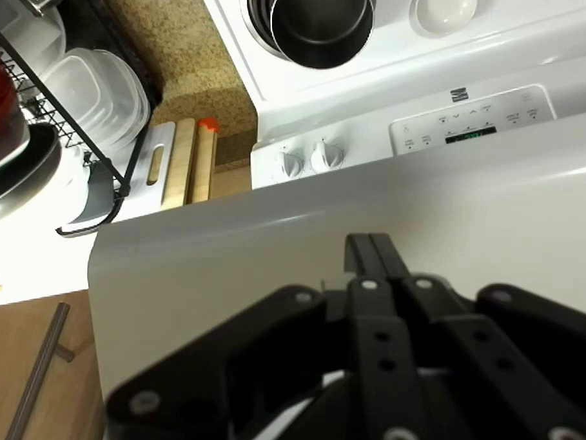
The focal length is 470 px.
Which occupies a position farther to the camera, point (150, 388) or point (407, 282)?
point (407, 282)

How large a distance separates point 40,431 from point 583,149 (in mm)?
463

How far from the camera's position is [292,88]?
929mm

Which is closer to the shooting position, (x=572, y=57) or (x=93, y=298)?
(x=93, y=298)

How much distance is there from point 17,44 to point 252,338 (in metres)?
0.823

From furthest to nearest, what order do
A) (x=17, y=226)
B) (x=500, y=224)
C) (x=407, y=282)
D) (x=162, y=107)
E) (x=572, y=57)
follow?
(x=162, y=107) → (x=572, y=57) → (x=17, y=226) → (x=500, y=224) → (x=407, y=282)

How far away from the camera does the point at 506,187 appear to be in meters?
0.257

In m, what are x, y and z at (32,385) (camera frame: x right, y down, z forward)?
(-0.224, 0.143, 0.404)

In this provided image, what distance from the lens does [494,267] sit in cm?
27.2

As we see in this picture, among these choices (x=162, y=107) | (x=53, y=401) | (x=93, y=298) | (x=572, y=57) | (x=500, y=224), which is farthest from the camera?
(x=162, y=107)

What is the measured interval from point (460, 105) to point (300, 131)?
0.285m

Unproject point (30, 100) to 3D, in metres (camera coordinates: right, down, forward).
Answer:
(-0.370, -0.169, 0.664)

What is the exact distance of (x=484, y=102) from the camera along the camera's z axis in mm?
780

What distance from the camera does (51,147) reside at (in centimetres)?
67.8

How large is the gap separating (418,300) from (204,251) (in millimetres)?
197

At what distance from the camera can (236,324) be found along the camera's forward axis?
11.0cm

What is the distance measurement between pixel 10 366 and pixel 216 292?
304mm

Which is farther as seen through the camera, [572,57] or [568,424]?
[572,57]

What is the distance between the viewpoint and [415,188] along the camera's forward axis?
26.3cm

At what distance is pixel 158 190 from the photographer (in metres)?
0.836

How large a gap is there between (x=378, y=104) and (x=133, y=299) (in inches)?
26.31

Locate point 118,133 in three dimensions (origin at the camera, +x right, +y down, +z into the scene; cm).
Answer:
(-32.3, -16.1, 87.3)

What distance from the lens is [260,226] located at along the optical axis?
0.288m
